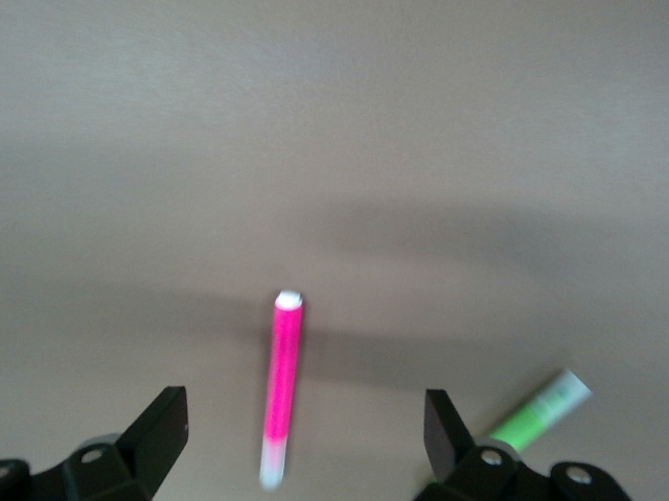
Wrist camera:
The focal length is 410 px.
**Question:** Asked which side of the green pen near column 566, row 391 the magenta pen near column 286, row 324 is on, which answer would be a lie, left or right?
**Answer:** right

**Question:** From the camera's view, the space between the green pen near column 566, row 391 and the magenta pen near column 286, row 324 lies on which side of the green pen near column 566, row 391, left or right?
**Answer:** left

